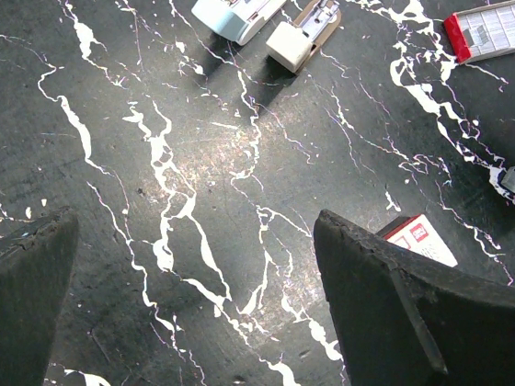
the red-edged staple box located at (497, 29) depth along approach from the gripper tips: 190 millimetres
remaining stroke from fingertips to the small stapler located at (234, 13): 126 millimetres
